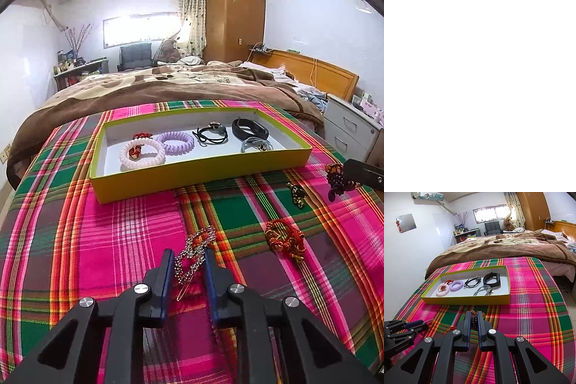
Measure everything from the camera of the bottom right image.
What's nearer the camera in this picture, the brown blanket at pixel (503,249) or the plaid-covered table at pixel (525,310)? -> the plaid-covered table
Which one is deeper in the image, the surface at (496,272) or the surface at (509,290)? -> the surface at (496,272)
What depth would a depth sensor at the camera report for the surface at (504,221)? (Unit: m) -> 2.081 m
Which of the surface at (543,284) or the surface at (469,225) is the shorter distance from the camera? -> the surface at (543,284)
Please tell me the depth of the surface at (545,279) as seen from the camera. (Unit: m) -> 0.246 m
